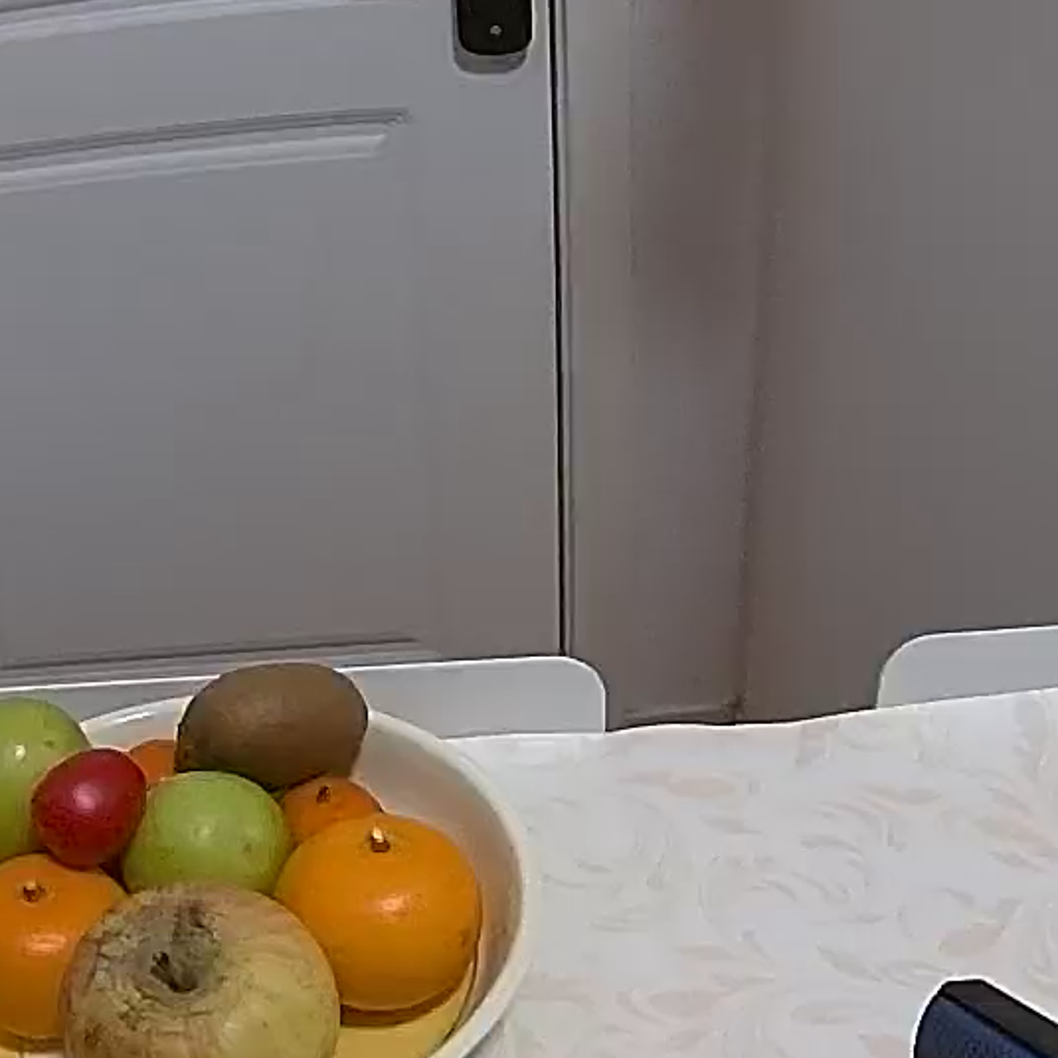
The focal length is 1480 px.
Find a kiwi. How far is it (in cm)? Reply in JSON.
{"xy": [271, 724], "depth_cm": 45.8}
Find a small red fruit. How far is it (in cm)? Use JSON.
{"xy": [88, 805], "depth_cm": 41.3}
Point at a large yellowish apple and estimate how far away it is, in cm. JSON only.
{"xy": [196, 1003], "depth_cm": 35.5}
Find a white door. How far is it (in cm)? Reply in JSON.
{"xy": [141, 89], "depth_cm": 120.6}
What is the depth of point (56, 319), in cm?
132.1
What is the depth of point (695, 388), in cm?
139.7
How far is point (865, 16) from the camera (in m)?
0.949
